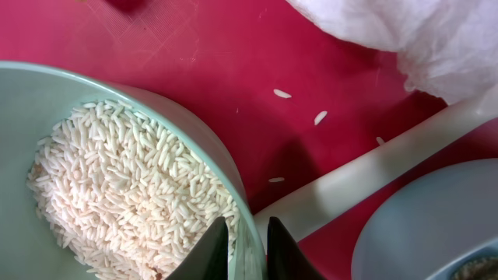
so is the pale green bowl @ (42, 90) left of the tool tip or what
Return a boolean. True
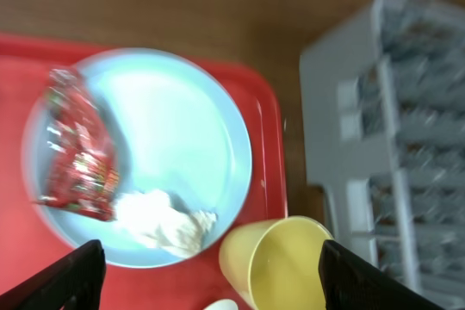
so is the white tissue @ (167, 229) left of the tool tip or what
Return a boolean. True
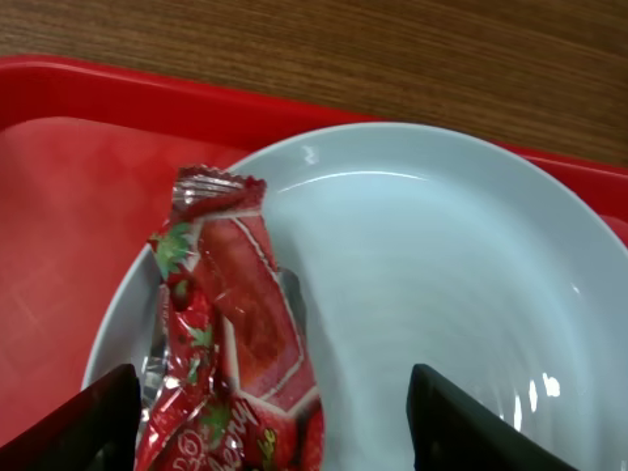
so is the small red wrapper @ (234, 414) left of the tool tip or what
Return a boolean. True
